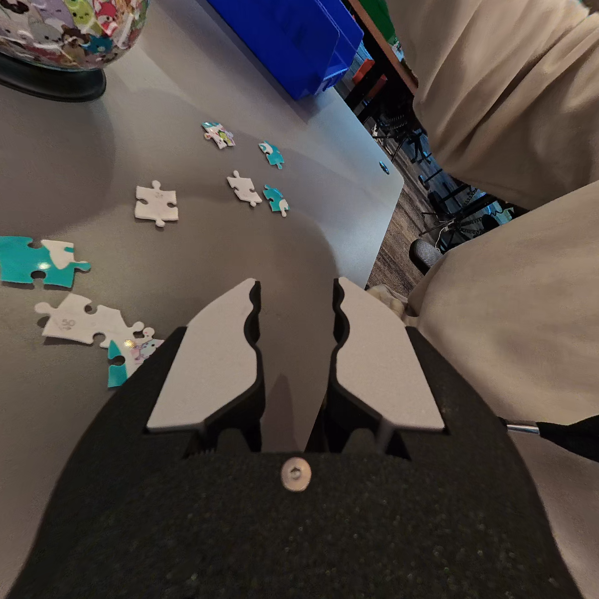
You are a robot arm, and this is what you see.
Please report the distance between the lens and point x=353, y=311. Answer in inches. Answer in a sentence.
The camera sees point x=353, y=311 at a depth of 3.9 in.

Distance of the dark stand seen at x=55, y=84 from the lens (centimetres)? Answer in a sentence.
Looking through the camera, the dark stand seen at x=55, y=84 is about 16.9 cm away.

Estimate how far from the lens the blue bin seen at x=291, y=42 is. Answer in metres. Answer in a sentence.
From the lens, the blue bin seen at x=291, y=42 is about 0.352 m away.

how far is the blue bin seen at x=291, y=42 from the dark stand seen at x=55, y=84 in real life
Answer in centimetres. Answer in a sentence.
Going straight from the dark stand seen at x=55, y=84 to the blue bin seen at x=291, y=42 covers 32.2 cm.

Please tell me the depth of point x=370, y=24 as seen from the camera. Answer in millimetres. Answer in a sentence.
In this image, the depth of point x=370, y=24 is roughly 1210 mm.

